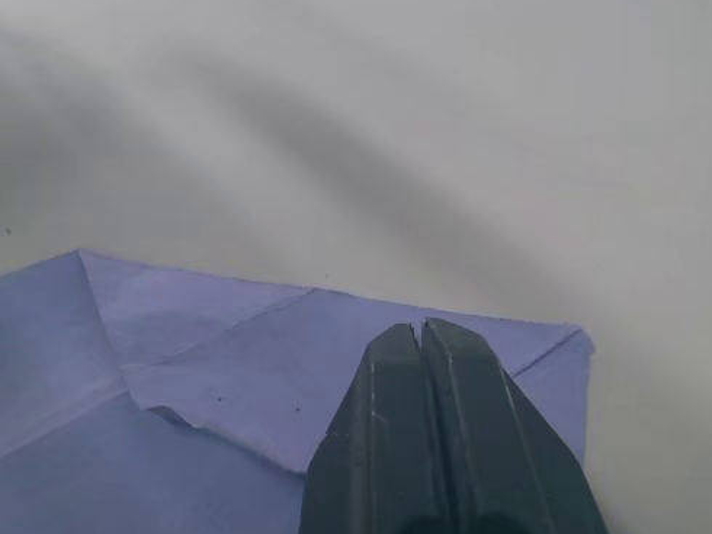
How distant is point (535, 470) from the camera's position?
0.060 metres

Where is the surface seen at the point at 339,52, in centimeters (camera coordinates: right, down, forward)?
(-0.5, -6.9, 18.4)

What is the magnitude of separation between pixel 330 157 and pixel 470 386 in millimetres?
95

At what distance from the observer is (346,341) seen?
10.8 centimetres

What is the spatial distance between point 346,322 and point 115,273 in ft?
0.172

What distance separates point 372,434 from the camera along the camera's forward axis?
0.064m

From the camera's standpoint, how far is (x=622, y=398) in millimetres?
97

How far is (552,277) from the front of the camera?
117 millimetres

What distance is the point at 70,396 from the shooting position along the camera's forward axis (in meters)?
0.106

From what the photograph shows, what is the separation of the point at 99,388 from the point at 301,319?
4.0cm

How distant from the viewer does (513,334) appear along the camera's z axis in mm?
106

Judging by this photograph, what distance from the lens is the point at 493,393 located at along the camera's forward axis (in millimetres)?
68

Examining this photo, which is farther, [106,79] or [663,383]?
[106,79]

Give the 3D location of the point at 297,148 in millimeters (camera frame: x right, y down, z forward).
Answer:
(-16, -32, 154)

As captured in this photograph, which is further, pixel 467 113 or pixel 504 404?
pixel 467 113

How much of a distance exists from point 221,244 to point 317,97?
0.198 feet

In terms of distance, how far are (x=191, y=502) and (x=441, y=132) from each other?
0.108 metres

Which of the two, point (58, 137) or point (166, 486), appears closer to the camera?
point (166, 486)

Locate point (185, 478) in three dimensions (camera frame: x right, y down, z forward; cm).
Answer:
(-2.8, 3.5, 9.3)

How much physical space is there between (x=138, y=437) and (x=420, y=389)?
0.056 m

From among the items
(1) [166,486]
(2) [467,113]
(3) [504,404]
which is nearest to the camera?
(3) [504,404]

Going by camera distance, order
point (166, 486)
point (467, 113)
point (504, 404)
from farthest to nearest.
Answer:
point (467, 113) > point (166, 486) > point (504, 404)

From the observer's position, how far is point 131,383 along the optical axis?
106mm
